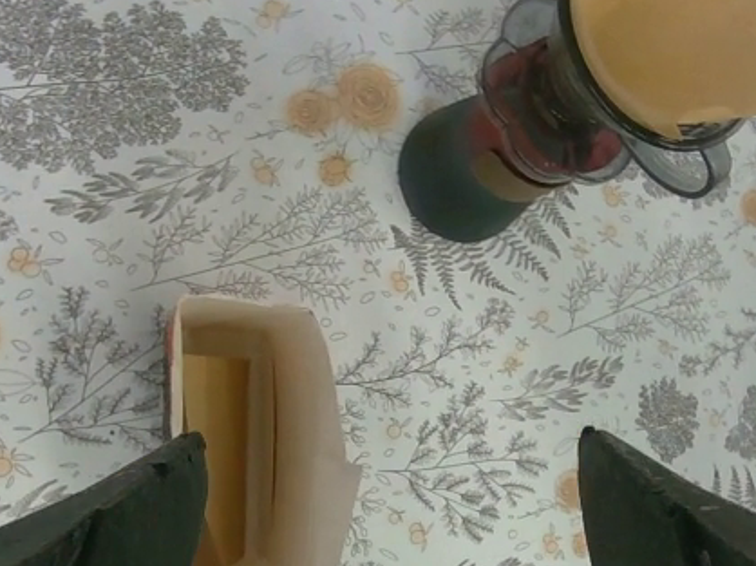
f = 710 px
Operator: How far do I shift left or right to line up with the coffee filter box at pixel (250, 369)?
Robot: 8.5cm left
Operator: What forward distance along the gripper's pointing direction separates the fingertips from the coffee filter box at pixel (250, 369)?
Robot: ~18.5cm
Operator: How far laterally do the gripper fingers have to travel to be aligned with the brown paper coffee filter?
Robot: 11.2cm right
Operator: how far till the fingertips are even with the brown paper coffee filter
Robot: ~19.2cm
